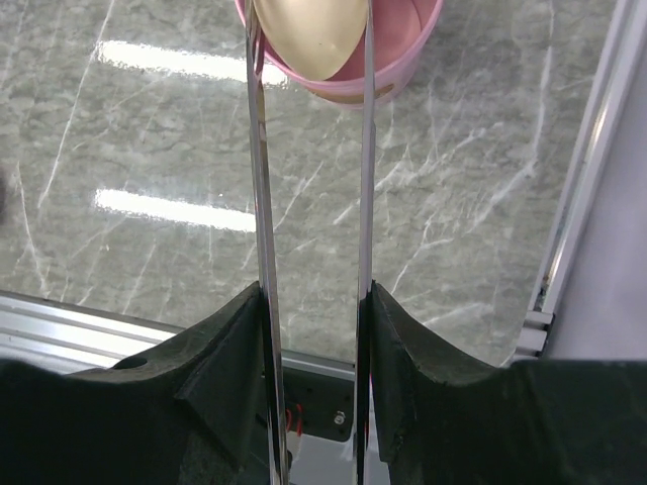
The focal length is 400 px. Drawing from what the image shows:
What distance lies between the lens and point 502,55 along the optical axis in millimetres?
320

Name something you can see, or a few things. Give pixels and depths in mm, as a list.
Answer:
- metal rail (576, 202): 342 mm
- pink lunch box cup (404, 61): 203 mm

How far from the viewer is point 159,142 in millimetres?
377

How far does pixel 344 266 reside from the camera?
382 mm

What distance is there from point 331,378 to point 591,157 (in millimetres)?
315

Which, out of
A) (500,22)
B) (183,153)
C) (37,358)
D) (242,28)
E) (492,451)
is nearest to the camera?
(492,451)

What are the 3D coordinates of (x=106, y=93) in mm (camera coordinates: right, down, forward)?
(-212, -139, 372)

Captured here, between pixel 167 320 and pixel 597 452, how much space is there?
0.45 m

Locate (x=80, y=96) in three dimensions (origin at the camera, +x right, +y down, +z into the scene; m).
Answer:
(-0.240, -0.138, 0.376)

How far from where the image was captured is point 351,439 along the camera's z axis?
0.43m

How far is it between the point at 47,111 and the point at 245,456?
419 millimetres

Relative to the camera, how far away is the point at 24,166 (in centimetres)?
40.2

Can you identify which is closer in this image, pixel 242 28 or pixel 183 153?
pixel 242 28

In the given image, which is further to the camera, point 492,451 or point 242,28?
point 242,28

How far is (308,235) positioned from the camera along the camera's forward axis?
379 millimetres

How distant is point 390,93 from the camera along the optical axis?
29.9 centimetres

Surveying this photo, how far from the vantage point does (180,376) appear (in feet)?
0.22

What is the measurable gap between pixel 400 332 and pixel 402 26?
28.2 centimetres
